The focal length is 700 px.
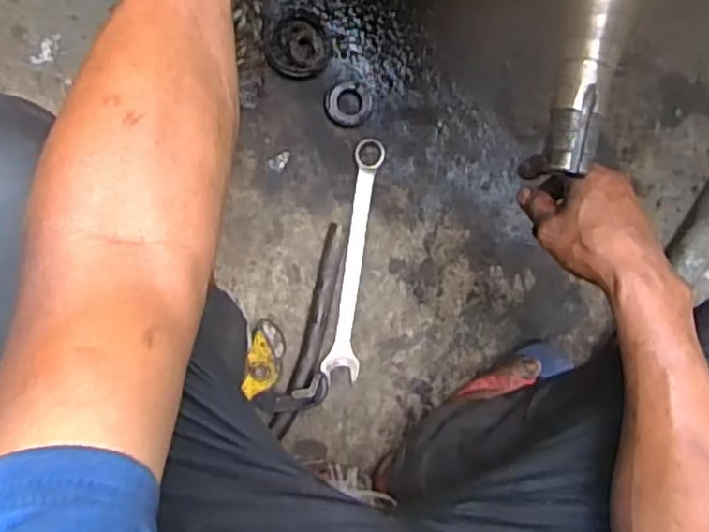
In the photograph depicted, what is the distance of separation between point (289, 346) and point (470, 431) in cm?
22.5

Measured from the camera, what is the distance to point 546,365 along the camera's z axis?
0.817 meters

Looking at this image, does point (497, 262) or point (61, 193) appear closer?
point (61, 193)

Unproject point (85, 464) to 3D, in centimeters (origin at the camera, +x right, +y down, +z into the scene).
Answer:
(-9.0, 6.7, 23.7)

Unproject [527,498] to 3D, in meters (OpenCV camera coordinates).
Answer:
(0.124, 0.167, 0.504)

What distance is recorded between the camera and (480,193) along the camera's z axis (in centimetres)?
81.7

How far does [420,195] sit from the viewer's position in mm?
811

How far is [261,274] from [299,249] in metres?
0.051

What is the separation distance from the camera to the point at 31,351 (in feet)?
0.866

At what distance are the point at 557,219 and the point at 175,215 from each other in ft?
1.006

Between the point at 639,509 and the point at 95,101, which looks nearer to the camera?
the point at 95,101

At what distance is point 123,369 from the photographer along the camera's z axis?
26.2 cm

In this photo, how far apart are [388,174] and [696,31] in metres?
0.413

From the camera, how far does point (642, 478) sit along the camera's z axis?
0.438m

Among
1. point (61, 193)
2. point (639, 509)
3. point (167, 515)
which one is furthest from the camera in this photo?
point (639, 509)

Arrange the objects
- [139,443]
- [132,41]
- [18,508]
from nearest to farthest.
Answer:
[18,508] → [139,443] → [132,41]

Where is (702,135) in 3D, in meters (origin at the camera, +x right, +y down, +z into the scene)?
(0.426, -0.160, 0.860)

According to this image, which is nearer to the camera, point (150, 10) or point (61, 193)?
point (61, 193)

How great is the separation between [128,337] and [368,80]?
57.7 centimetres

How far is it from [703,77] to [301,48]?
49.3cm

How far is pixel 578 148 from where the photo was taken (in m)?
0.355

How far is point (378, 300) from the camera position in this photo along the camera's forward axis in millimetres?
810

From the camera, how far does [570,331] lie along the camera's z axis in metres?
0.845
